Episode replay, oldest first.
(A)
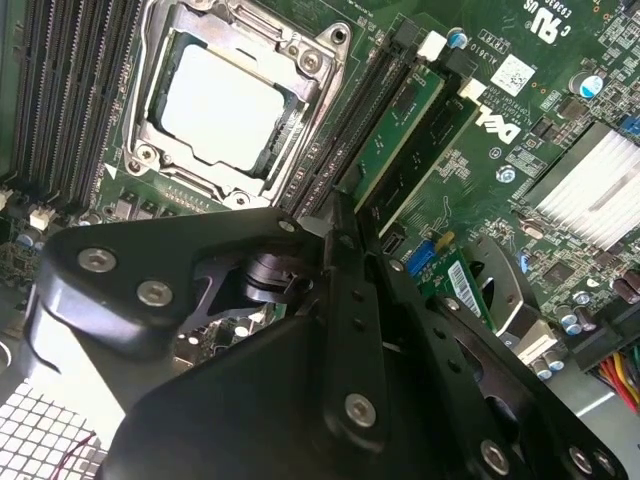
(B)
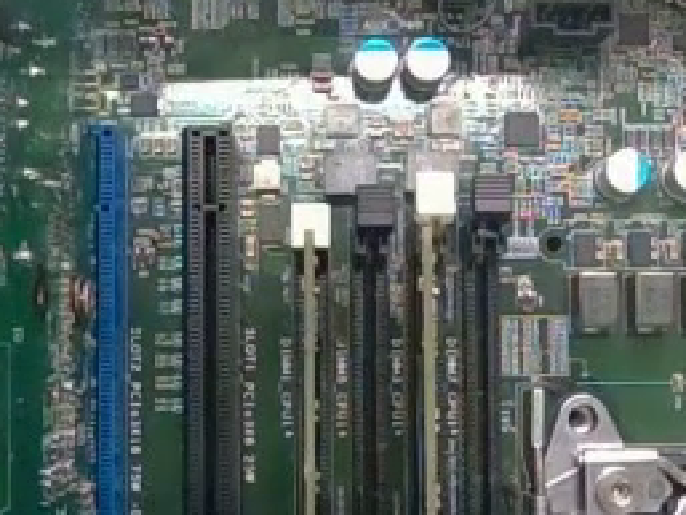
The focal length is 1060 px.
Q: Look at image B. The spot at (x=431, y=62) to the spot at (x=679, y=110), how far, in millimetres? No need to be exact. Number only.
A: 49
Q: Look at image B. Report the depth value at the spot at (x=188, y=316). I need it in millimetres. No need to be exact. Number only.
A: 191
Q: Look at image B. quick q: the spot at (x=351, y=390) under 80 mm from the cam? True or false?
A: false
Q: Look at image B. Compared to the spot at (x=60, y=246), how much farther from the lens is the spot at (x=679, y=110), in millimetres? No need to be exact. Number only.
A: 40
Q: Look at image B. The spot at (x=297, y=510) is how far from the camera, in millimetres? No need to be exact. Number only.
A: 188
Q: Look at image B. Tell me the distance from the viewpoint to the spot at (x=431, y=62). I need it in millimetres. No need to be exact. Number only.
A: 190
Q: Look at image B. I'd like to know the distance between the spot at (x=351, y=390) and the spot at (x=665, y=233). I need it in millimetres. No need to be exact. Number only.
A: 66
